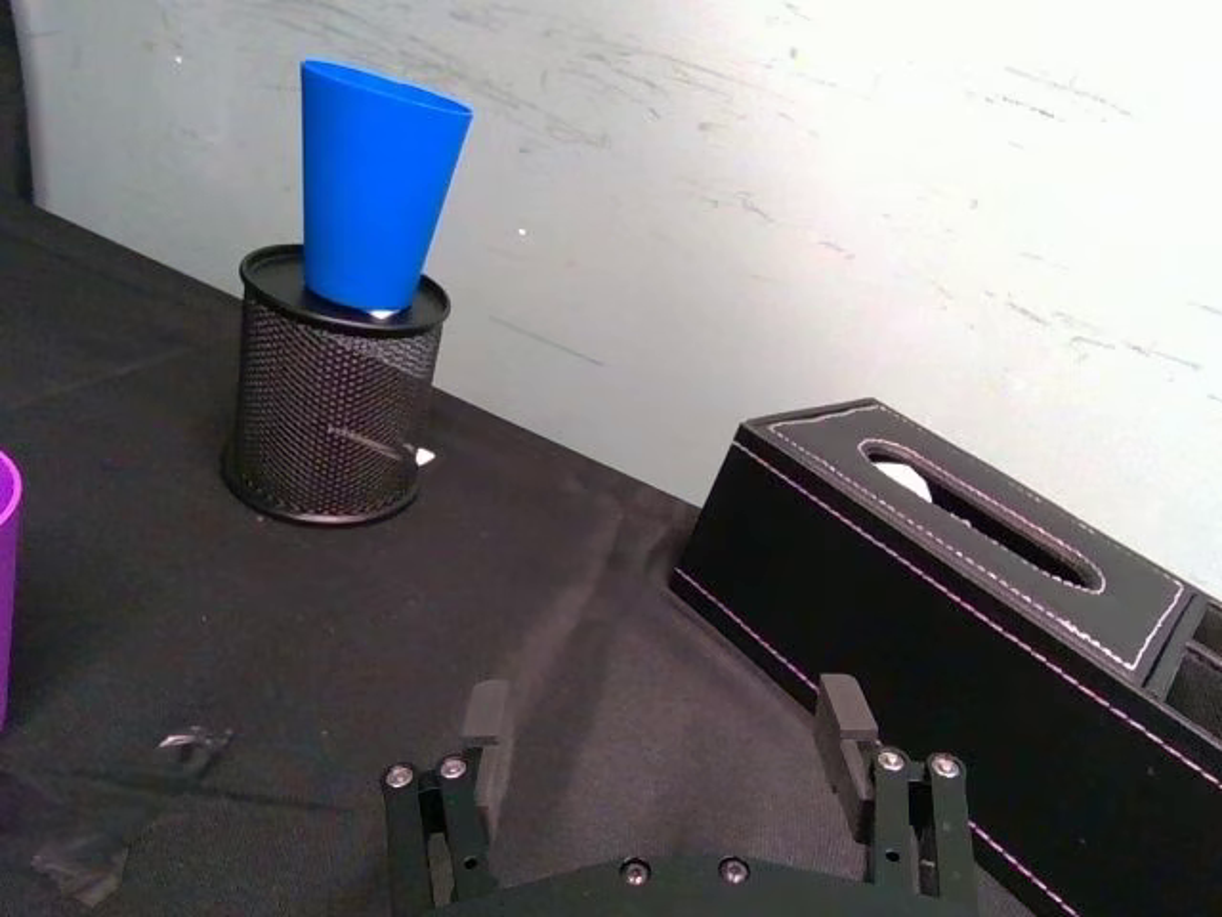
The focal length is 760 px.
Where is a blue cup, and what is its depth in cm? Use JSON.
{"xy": [384, 138], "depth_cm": 26.0}
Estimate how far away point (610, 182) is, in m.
0.64
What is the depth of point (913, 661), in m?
0.29
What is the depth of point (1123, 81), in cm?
50.1
